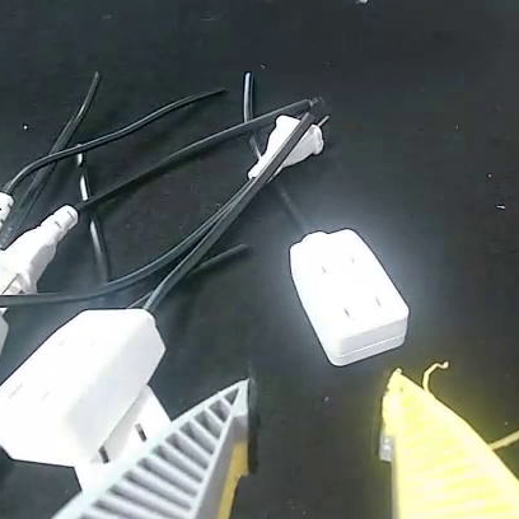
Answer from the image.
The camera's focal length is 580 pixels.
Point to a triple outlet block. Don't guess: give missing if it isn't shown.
<349, 295>
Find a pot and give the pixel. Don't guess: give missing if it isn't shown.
missing
